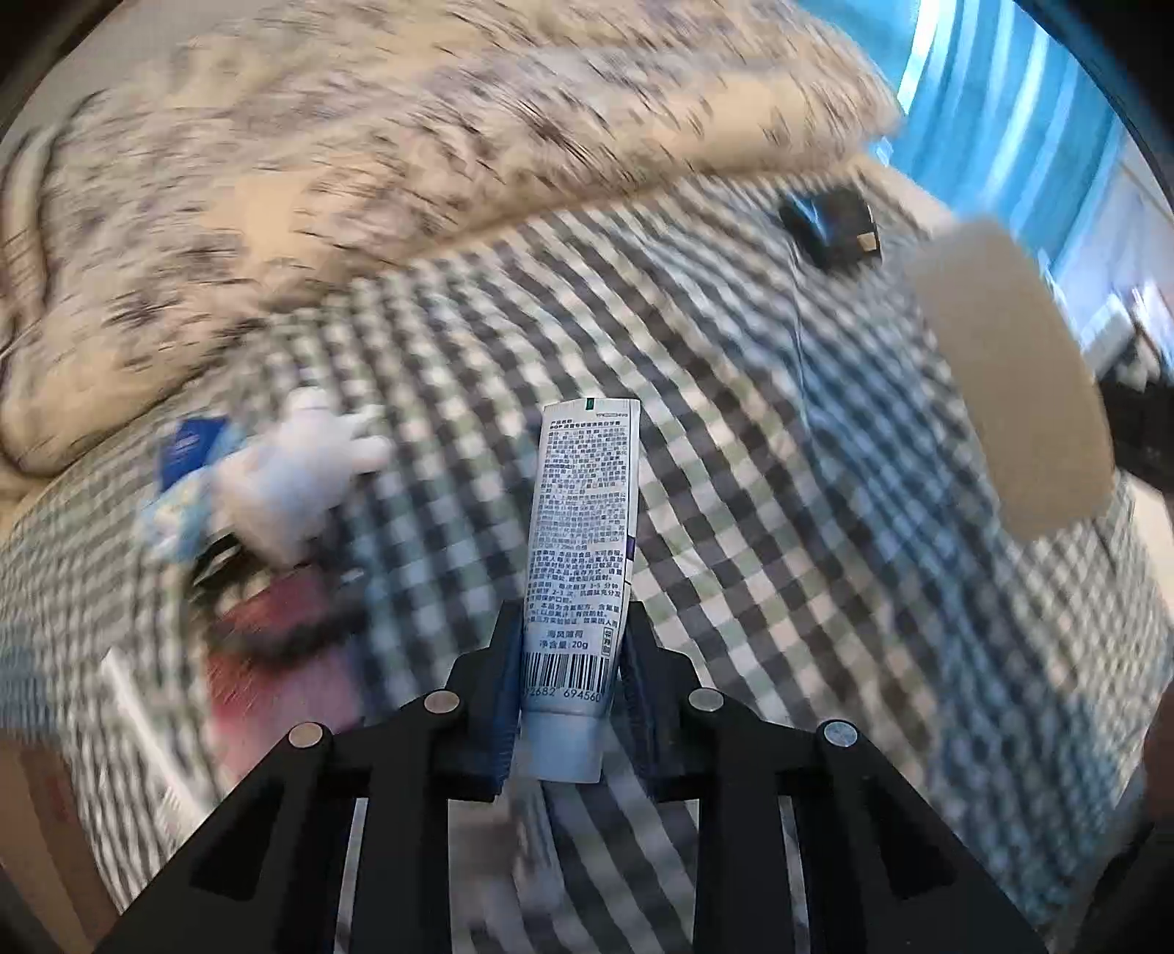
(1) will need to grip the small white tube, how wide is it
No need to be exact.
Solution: 3 centimetres
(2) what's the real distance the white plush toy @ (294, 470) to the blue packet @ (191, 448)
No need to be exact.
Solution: 9 centimetres
